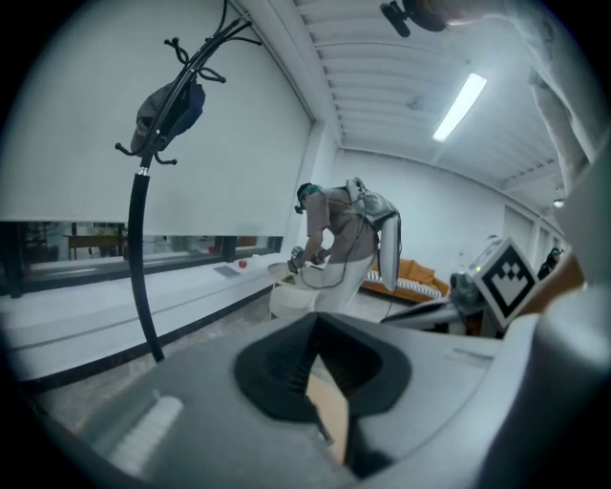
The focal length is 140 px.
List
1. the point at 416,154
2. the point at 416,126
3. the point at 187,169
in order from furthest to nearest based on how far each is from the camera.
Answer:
the point at 416,154 → the point at 416,126 → the point at 187,169

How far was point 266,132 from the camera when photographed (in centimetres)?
120.8

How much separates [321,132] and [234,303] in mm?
2519

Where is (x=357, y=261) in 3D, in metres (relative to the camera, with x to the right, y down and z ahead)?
(0.270, 0.109, 0.840)

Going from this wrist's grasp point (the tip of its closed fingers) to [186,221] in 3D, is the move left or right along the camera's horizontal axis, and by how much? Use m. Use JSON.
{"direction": "left", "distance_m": 0.871}

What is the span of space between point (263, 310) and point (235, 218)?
93.4 centimetres

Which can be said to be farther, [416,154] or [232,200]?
[416,154]

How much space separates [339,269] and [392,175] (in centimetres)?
275.2

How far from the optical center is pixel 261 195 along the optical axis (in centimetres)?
143.5

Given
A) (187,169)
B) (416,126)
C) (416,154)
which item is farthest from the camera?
(416,154)

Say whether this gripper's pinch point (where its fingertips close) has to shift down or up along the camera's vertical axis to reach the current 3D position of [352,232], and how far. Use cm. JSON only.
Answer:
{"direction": "up", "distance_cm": 11.6}

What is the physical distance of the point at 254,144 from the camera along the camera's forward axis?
3.727 ft

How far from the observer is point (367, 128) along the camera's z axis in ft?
7.218

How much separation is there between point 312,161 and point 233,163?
1.274 meters

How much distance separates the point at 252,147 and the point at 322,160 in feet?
4.477

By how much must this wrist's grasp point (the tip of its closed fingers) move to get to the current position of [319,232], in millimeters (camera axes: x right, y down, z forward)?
(36, -119, 794)

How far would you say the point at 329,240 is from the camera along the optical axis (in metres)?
3.028

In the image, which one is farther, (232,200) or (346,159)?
(346,159)

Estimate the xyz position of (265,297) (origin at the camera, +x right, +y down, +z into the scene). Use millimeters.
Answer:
(-536, 630, 1570)

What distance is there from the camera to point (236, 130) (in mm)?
912

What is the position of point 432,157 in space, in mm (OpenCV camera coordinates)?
(2409, -1721, 2134)

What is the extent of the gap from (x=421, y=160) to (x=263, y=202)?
3133 mm

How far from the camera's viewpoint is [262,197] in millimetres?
1458

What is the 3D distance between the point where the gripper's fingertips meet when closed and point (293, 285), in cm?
102.4

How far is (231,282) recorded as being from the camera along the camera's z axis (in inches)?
42.39

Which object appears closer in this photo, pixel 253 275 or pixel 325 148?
pixel 253 275

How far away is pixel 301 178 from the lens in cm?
201.4
